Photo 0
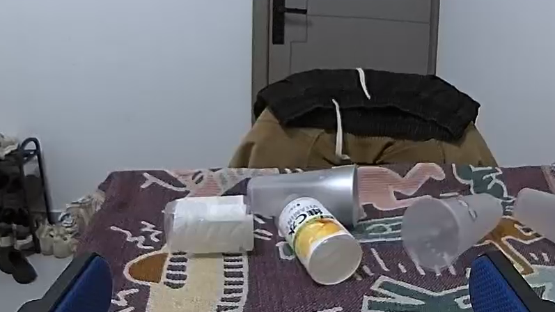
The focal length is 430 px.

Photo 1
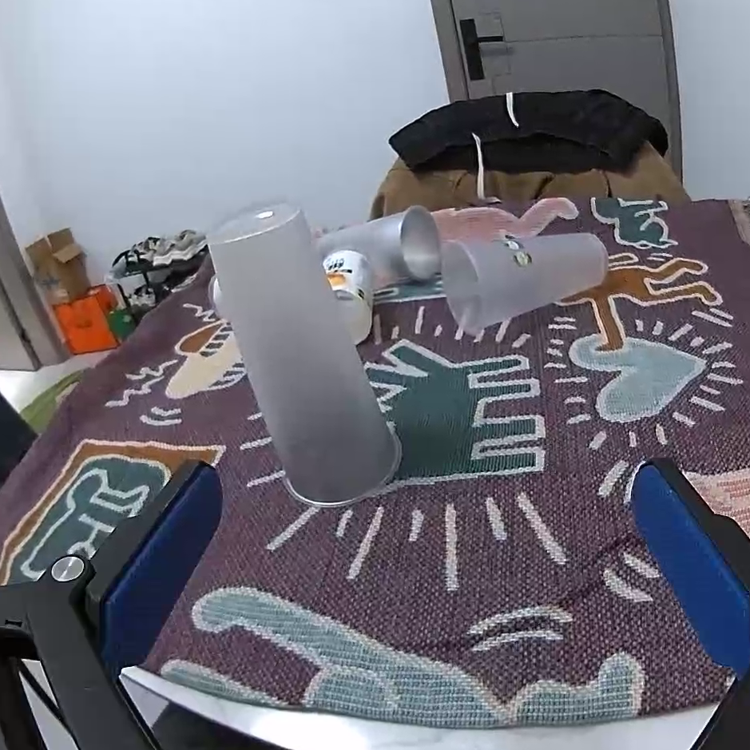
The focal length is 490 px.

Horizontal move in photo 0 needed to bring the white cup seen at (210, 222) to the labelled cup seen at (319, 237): right.
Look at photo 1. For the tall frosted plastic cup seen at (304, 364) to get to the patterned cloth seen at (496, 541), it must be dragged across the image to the right.
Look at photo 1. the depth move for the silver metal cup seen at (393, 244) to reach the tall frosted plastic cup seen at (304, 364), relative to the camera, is closer
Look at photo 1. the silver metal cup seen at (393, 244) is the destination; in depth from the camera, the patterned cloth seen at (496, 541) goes farther
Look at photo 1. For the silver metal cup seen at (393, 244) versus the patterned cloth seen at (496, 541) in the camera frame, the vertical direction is up.
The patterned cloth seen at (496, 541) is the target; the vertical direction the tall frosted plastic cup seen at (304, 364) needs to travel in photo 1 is down.
